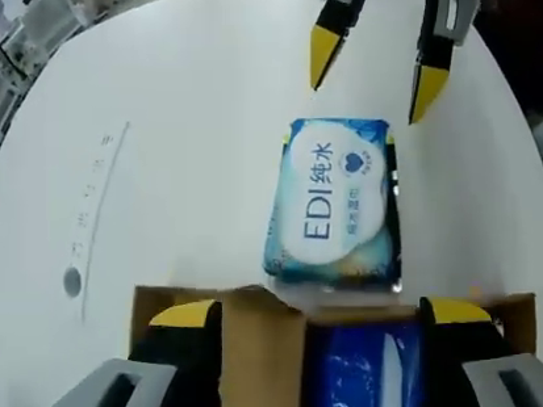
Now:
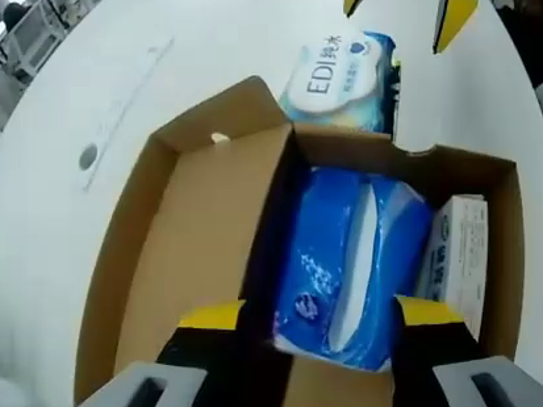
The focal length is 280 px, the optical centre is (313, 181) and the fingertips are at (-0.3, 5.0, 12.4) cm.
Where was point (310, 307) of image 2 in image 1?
out of view
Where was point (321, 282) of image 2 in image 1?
out of view
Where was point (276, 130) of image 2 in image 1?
[291, 325]
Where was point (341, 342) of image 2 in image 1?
out of view
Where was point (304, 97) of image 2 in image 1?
[302, 246]
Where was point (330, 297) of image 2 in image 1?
out of view
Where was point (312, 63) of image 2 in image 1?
[303, 192]
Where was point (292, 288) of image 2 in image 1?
out of view
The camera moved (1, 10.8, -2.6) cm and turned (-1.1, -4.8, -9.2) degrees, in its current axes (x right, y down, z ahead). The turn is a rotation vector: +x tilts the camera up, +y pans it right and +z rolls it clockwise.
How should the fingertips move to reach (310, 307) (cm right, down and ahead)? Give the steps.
Same point in image 1: out of view, so can't triangulate
Estimated depth: about 15.5 cm
Right of the camera: about -0.2 cm
Down from the camera: about 7.5 cm
From the fingertips = (right, down, depth) - fingertips = (-0.2, 7.5, 15.5) - (-0.3, 5.0, 12.4) = (0.1, 2.5, 3.1) cm
Between the fingers? no
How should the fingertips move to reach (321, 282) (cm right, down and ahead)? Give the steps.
Same point in image 1: out of view, so can't triangulate
Estimated depth: about 15.9 cm
Right of the camera: about 0.5 cm
Down from the camera: about 6.0 cm
From the fingertips = (right, down, depth) - fingertips = (0.5, 6.0, 15.9) - (-0.3, 5.0, 12.4) = (0.8, 1.0, 3.5) cm
Between the fingers? no
